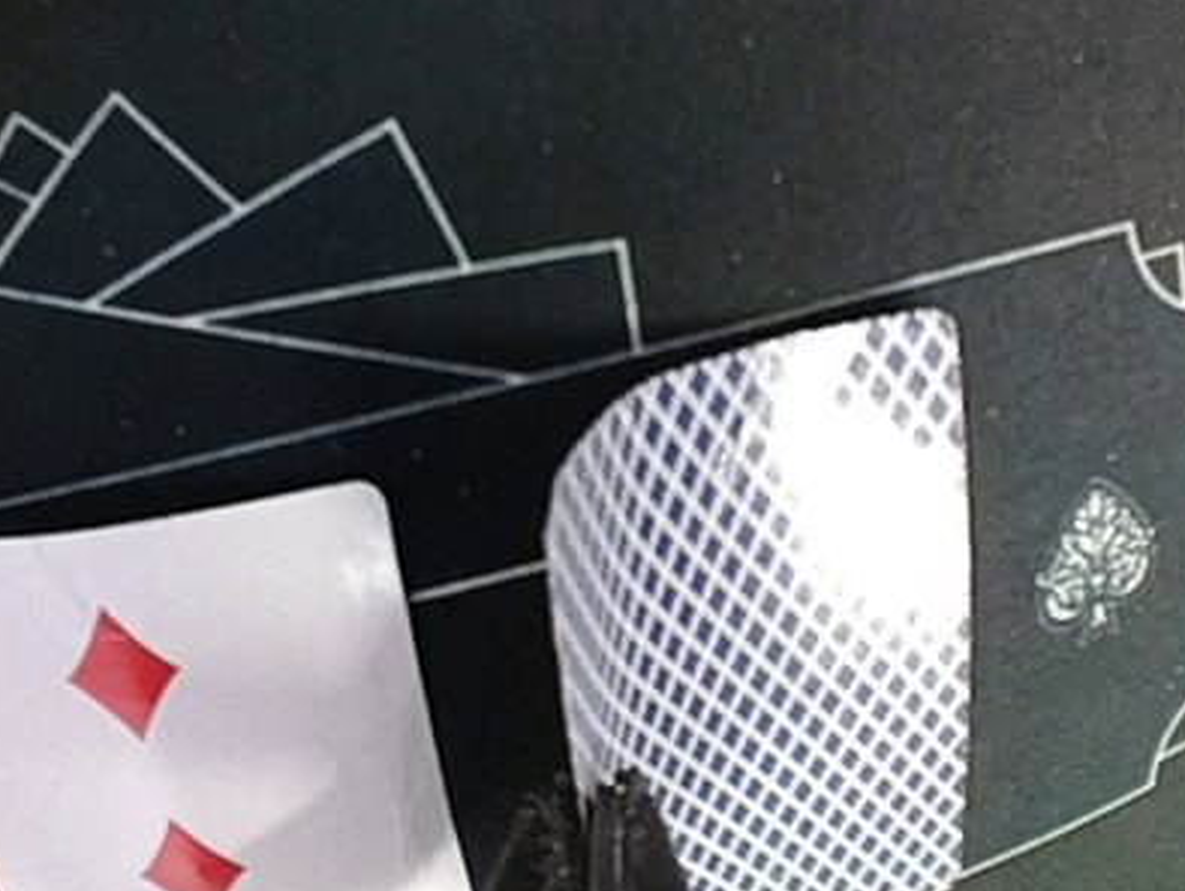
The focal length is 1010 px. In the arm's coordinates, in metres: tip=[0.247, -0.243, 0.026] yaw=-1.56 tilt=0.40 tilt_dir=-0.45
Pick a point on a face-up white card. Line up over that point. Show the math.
Face-up white card: at (175, 708)
Spot straight below the gripper: (568, 756)
Error right in the picture ≈ -0.042 m
Error up in the picture ≈ 0.010 m
Picture right, in the arm's axes = (cos(yaw), sin(yaw)) = (cos(-1.56), sin(-1.56)) = (0.011, -1.000)
Picture up, in the arm's axes = (-sin(yaw), cos(yaw)) = (1.000, 0.011)
Move = error right * picture right + error up * picture up = -0.042 * (0.011, -1.000) + 0.010 * (1.000, 0.011) = (0.010, 0.042) m
New position = tip + move = (0.247, -0.243) + (0.010, 0.042) = (0.257, -0.201) m
Distance to move = sqrt(0.010^2 + 0.042^2) = 0.043 m
Lined up before moving (within 0.02 m)? 0.043 >= 0.02, so no
